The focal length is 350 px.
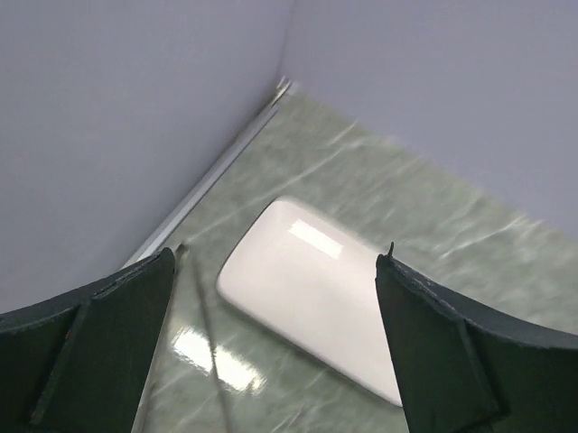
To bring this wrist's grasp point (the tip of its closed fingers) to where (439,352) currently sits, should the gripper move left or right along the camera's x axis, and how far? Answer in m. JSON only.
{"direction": "right", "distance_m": 0.043}

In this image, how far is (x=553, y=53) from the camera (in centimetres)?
40.2

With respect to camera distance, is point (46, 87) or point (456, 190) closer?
point (46, 87)

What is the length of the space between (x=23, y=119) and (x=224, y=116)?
0.918 feet

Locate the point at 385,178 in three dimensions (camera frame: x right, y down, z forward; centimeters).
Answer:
(14.4, -6.0, 52.4)

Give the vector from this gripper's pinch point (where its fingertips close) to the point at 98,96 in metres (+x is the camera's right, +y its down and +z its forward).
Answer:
(-0.132, -0.107, 0.106)

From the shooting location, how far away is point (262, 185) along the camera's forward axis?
0.478m

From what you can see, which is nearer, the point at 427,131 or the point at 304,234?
the point at 304,234

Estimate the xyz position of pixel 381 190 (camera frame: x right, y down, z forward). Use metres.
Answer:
(0.136, -0.041, 0.512)

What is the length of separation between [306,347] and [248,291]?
84mm

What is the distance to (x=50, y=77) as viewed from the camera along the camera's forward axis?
21.4 centimetres

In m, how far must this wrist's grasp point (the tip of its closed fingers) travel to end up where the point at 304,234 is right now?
0.285

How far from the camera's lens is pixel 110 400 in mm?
98

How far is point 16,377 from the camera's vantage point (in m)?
0.064

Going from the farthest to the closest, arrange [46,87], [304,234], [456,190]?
[456,190]
[304,234]
[46,87]

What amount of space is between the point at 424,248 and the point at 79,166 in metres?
0.412

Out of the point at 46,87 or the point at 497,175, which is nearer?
the point at 46,87

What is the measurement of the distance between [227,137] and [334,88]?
0.202 meters

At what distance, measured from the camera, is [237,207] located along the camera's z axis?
0.456 metres

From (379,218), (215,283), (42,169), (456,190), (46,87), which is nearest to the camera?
(46,87)

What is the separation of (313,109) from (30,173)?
418mm

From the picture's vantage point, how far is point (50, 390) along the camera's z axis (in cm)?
7.3

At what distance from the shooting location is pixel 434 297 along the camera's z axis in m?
0.096

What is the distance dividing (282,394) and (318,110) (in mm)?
412

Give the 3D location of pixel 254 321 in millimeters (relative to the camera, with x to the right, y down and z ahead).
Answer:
(-37, 114, 392)

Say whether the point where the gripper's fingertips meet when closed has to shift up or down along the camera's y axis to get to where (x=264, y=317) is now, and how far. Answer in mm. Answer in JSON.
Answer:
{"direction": "down", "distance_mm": 85}

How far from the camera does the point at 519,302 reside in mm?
466
